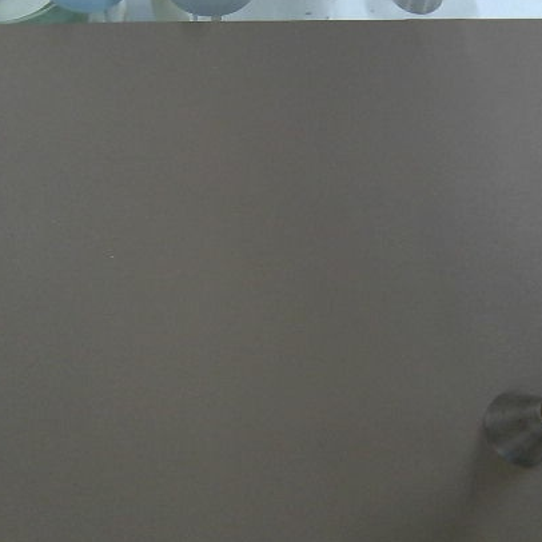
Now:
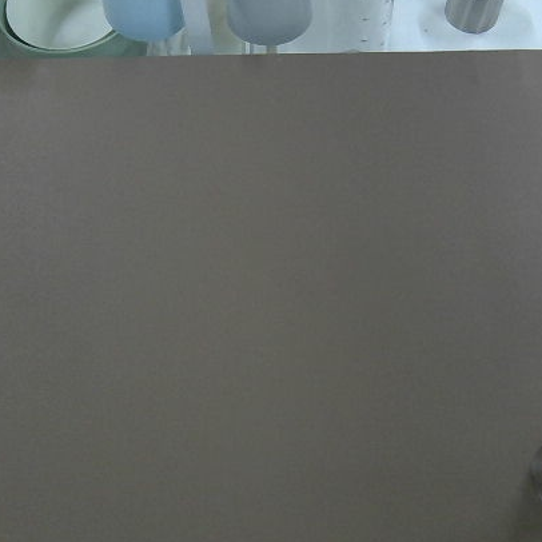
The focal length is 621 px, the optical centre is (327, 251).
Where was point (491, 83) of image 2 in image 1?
[436, 50]
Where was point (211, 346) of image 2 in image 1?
[152, 309]
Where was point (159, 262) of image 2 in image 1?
[96, 226]
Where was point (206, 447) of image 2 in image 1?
[146, 412]
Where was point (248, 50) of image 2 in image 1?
[191, 19]
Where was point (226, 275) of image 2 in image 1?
[167, 238]
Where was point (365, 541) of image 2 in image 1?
[315, 501]
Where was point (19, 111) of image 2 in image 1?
out of view
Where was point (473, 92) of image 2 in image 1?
[418, 58]
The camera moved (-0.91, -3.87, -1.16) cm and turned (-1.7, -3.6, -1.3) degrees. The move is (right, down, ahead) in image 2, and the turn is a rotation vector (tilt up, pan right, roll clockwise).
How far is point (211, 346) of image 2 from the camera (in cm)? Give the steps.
Same point in image 1: (152, 309)
Lens distortion: small
Without the rotation = (152, 309) rotated by (1.7, 3.6, 1.3) degrees = (193, 286)
Parallax in y = 286 − 346 = -60 px
Pixels from centre = 286 − 251 = 35 px
Depth = (focal length × move down − pixels from centre × move ahead) / parallax = (621 × (-3.87) − 35 × (-1.16)) / (-60) = (-2403.27 − (-40.6)) / (-60) = -2362.67 / (-60) = 39.4 cm
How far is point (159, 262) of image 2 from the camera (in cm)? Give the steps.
Same point in image 1: (96, 226)
Lens distortion: small
Without the rotation = (96, 226) rotated by (1.7, 3.6, 1.3) degrees = (140, 204)
Parallax in y = 204 − 262 = -58 px
Pixels from centre = 204 − 251 = -47 px
Depth = (focal length × move down − pixels from centre × move ahead) / parallax = (621 × (-3.87) − (-47) × (-1.16)) / (-58) = (-2403.27 − 54.52) / (-58) = -2457.79 / (-58) = 42.4 cm
